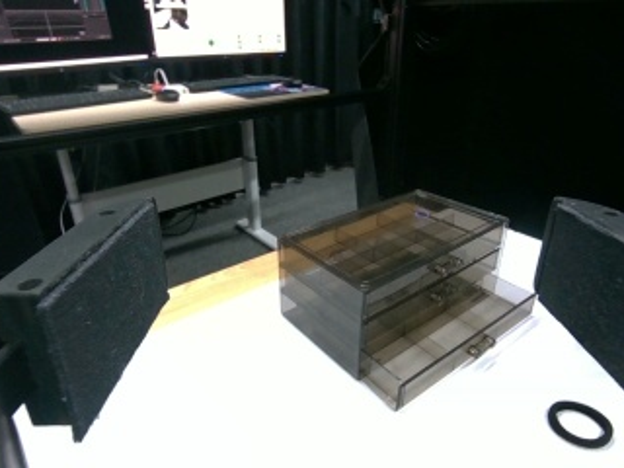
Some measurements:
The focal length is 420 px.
the box width, estimated: 246 mm
lens-to-box distance: 381 mm
